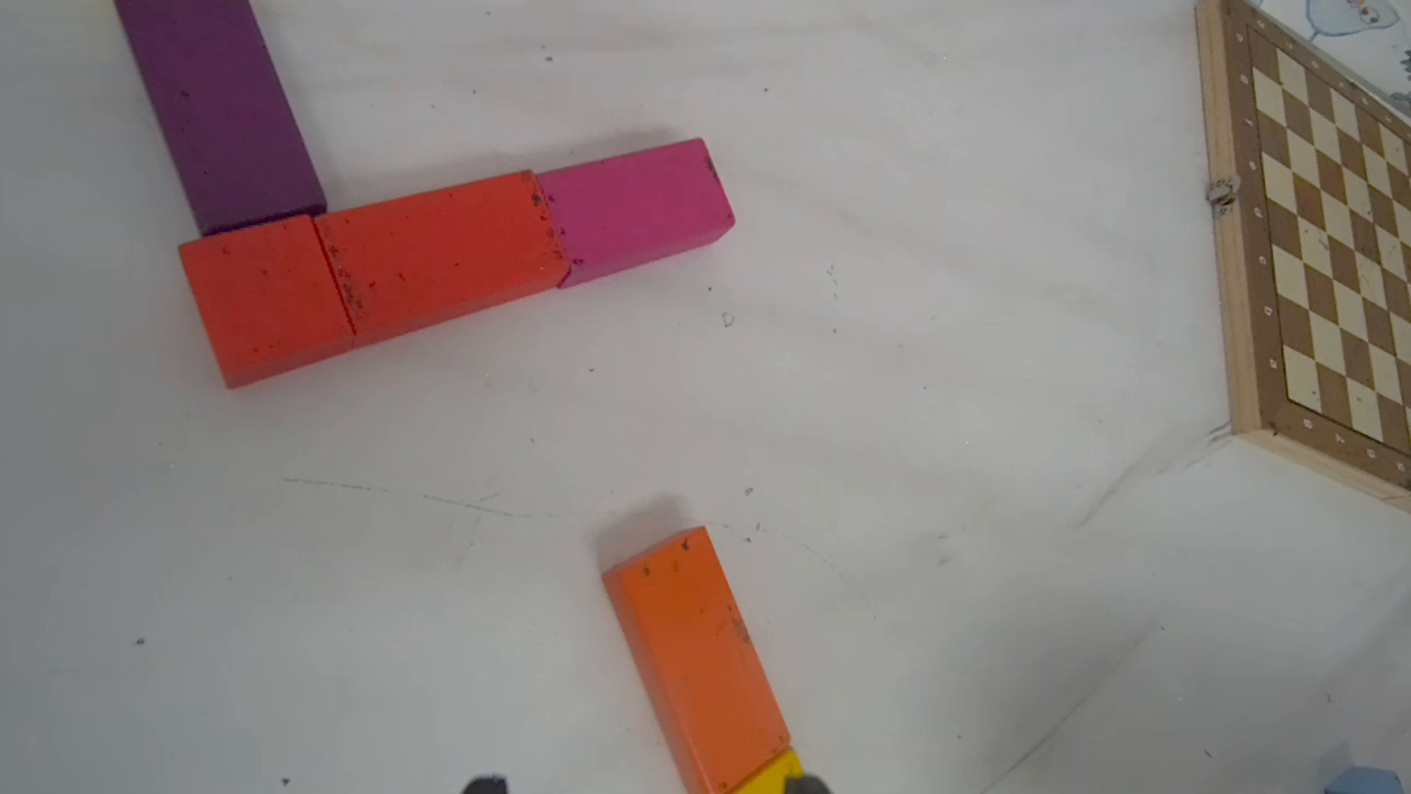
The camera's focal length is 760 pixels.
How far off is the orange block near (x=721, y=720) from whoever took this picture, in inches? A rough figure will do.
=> 8 inches
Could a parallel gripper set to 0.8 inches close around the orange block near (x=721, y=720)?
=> no
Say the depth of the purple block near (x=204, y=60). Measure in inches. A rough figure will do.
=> 7 inches
